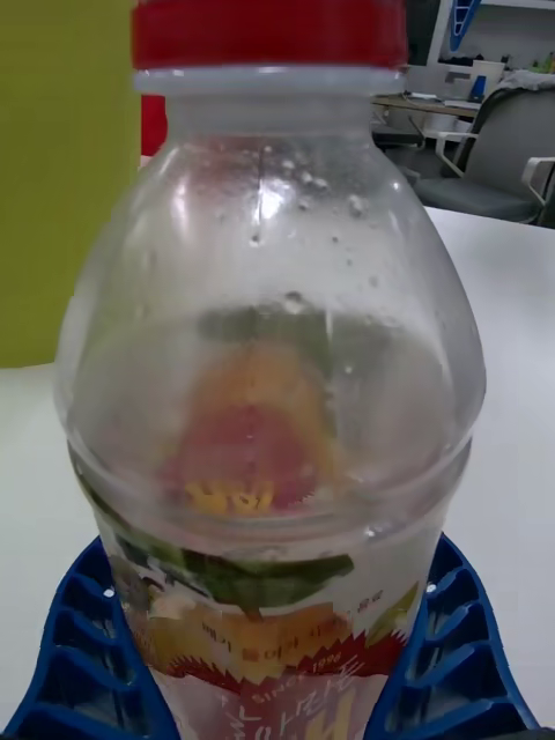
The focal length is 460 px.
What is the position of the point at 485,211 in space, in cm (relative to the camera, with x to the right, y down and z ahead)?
(94.1, -72.6, 203.0)

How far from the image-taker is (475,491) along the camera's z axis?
0.248 meters

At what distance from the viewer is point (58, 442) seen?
25.3cm

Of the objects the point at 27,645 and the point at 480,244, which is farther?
the point at 480,244

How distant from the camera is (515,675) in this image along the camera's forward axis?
0.575ft

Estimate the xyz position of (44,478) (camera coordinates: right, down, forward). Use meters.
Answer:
(-0.120, 0.055, 0.233)

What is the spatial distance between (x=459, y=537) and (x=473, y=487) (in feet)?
0.119

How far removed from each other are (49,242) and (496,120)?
2.456 metres

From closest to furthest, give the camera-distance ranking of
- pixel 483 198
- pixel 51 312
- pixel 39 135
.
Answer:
pixel 39 135 → pixel 51 312 → pixel 483 198

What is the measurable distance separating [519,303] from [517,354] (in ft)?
0.329

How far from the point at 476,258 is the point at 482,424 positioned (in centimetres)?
30.4

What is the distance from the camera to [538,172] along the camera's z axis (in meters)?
1.970

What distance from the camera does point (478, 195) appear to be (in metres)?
2.142

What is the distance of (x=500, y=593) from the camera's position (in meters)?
0.202

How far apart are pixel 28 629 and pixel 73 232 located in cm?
20.9

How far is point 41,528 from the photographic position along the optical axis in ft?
0.690

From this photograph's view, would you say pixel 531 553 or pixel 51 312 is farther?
pixel 51 312

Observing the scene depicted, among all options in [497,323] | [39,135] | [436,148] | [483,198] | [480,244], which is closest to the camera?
[39,135]

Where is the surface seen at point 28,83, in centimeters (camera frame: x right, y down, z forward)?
(-11.7, -13.7, 21.3)

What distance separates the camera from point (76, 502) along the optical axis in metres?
0.223

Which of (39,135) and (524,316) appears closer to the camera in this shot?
(39,135)

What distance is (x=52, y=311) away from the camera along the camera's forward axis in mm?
291

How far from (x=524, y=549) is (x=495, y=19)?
3.947m
